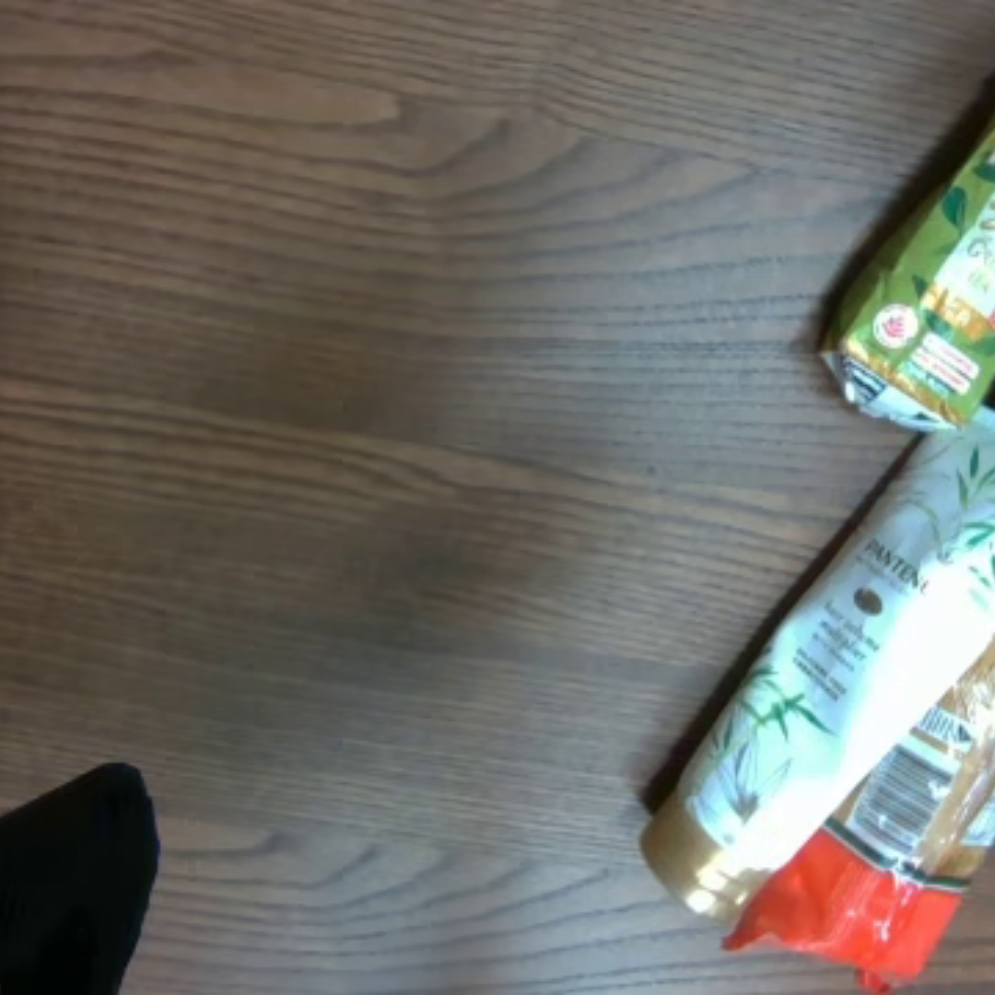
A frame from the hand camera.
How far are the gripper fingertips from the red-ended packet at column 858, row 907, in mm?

282 mm.

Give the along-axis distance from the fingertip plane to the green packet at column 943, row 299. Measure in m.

0.230 m.

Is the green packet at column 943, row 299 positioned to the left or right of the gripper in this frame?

Right.

